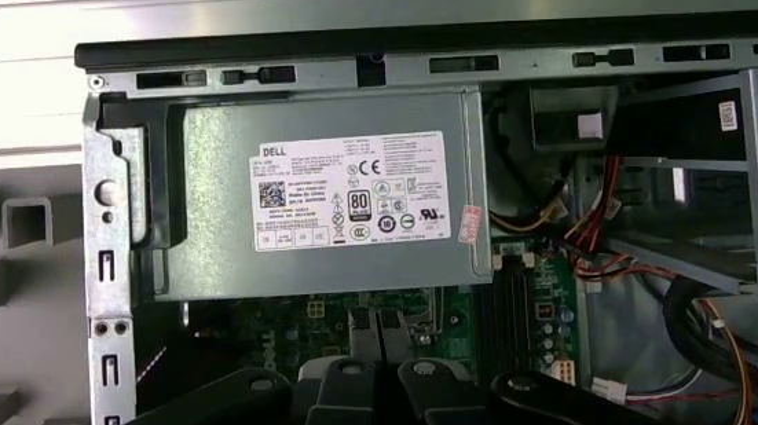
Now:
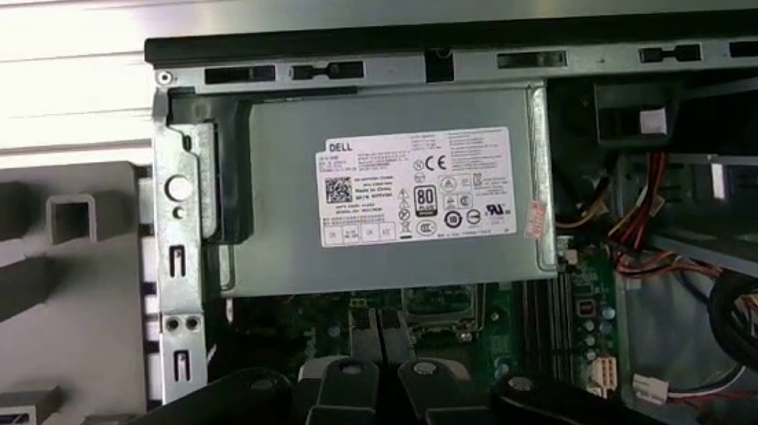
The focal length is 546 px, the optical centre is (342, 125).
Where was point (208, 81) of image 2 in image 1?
[140, 86]
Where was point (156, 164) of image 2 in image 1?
[86, 169]
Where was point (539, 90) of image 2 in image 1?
[475, 94]
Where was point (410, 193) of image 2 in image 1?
[344, 197]
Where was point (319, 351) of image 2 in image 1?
[280, 354]
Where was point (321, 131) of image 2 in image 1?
[255, 135]
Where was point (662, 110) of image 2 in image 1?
[598, 114]
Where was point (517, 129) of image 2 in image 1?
[452, 134]
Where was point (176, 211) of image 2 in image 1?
[106, 215]
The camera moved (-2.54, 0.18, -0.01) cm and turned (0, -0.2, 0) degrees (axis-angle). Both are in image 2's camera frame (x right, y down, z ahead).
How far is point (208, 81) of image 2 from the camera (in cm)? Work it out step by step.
In image 1: (140, 86)
Lens distortion: small
With the camera's turn undone = (140, 86) rotated by (0, 0.2, 0) degrees = (142, 86)
Parallax in x = 142 - 208 = -66 px
Pixels from centre = 142 - 342 = -200 px
Depth = (focal length * move right - pixels from centre * move ahead) / parallax = (546 * (-2.54) - (-200) * (-0.01)) / (-66) = (-1386.84 - 2) / (-66) = -1388.84 / (-66) = 21.0 cm
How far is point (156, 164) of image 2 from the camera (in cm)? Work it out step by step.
In image 1: (86, 169)
Lens distortion: small
With the camera's turn undone = (86, 169) rotated by (0, 0.2, 0) degrees = (88, 169)
Parallax in x = 88 - 156 = -68 px
Pixels from centre = 88 - 342 = -254 px
Depth = (focal length * move right - pixels from centre * move ahead) / parallax = (546 * (-2.54) - (-254) * (-0.01)) / (-68) = (-1386.84 - 2.54) / (-68) = -1389.38 / (-68) = 20.4 cm
